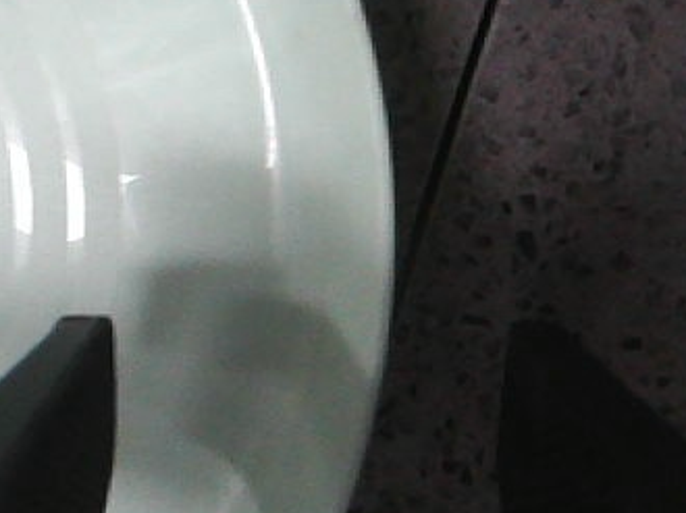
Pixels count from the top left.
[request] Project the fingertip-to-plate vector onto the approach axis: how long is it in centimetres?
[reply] 2.9 cm.
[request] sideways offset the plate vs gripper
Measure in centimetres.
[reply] Left by 3.9 cm.
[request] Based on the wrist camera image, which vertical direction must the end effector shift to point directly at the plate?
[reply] Up.
